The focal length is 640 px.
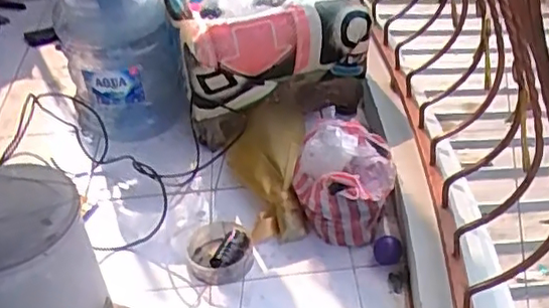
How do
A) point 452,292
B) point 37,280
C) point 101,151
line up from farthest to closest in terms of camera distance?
point 101,151 > point 37,280 > point 452,292

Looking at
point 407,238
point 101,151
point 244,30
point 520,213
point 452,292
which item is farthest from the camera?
point 520,213

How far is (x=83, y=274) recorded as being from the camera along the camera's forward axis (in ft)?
3.984

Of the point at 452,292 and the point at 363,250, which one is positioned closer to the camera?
the point at 452,292

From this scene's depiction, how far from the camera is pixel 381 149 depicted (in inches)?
53.79

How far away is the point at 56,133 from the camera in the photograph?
1807 mm

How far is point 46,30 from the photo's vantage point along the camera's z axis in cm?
219.4

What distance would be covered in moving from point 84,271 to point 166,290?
0.199 meters

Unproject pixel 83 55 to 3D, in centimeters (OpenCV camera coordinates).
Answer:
(-47.0, -24.2, 166.4)

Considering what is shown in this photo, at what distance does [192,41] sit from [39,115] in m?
0.545

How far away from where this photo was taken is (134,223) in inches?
74.12

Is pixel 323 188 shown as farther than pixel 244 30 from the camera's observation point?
No

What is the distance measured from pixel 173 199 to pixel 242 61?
406 millimetres

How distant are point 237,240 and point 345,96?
0.563 m

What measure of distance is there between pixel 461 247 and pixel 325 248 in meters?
0.371

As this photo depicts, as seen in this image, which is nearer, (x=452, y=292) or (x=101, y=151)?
(x=452, y=292)

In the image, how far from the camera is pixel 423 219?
1.270 metres

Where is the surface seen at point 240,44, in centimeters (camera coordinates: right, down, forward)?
(-7.8, -25.8, 154.9)

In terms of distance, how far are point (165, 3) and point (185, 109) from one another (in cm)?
26.4

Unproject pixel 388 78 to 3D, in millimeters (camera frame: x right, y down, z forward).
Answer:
(300, -200, 1674)

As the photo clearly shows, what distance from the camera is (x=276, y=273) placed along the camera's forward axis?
1.340 m

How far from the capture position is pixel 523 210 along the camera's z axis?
274.4 cm

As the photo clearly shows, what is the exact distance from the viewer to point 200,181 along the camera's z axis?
1.626 metres
